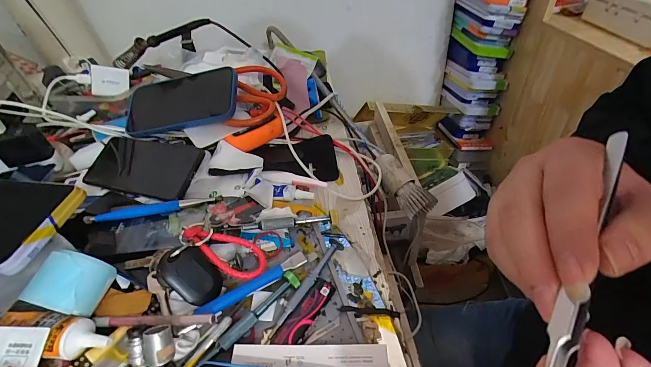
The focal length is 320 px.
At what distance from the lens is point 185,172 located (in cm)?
37.8

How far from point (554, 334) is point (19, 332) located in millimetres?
362

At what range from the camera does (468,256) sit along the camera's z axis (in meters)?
0.806

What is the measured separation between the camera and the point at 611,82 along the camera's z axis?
0.607 meters

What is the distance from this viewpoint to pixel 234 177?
1.298 feet

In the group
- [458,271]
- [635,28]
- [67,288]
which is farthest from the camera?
[458,271]

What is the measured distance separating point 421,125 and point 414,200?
0.745 meters

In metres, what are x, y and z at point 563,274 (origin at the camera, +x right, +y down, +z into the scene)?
(0.105, 0.040, 0.141)

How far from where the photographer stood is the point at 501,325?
1.544ft

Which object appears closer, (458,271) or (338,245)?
(338,245)

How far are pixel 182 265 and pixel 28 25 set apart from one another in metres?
0.695

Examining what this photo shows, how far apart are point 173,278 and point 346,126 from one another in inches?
13.24

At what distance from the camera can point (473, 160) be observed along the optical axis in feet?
3.416

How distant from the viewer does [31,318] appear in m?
0.271

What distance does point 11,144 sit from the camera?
1.320 feet

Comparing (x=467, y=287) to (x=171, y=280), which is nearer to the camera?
(x=171, y=280)

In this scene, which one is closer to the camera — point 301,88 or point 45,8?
point 301,88

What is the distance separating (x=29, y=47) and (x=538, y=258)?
1015 mm

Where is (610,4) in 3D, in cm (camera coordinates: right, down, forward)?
(60.4, -37.9, 67.7)

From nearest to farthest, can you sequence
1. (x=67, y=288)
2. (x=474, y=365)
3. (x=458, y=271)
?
(x=67, y=288)
(x=474, y=365)
(x=458, y=271)

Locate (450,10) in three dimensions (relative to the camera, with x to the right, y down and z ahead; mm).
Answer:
(397, -549, 1015)

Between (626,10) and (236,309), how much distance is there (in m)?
0.905

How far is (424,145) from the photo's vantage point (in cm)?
104.1
